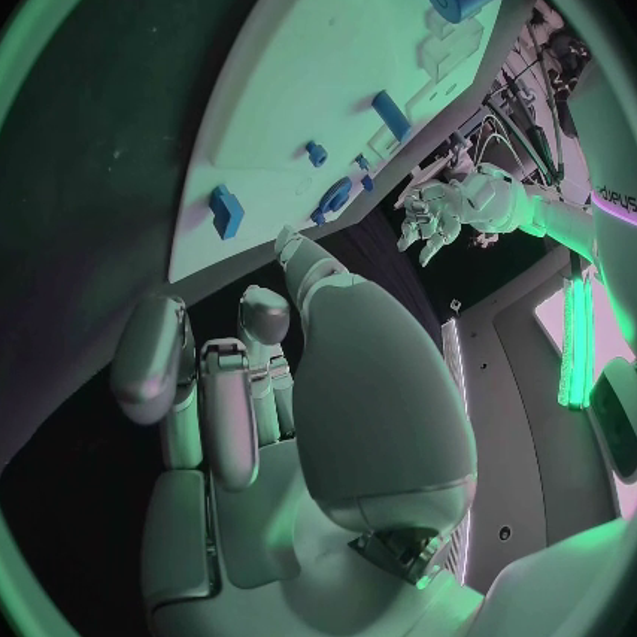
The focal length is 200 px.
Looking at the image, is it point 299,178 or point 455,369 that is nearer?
point 299,178

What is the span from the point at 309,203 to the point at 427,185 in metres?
0.24

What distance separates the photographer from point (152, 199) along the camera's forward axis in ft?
0.28

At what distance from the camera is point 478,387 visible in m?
1.71

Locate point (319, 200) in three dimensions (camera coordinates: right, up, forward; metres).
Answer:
(0.003, 0.144, 0.288)

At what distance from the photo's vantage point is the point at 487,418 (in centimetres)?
138.3

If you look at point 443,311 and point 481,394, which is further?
point 443,311

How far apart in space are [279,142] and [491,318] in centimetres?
316.4

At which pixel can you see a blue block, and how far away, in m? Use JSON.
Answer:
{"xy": [226, 211], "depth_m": 0.117}

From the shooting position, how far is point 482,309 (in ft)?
8.07

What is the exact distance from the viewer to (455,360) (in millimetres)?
2297

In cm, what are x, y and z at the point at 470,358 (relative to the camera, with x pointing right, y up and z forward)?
(189.6, -39.6, 208.4)

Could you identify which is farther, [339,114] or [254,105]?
[339,114]

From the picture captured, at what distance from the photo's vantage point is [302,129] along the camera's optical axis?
0.11 meters

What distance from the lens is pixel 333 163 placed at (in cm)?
20.4

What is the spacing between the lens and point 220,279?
0.27 metres

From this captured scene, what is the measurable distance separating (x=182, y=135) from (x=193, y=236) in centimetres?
7.7

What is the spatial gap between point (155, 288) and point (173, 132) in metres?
0.13
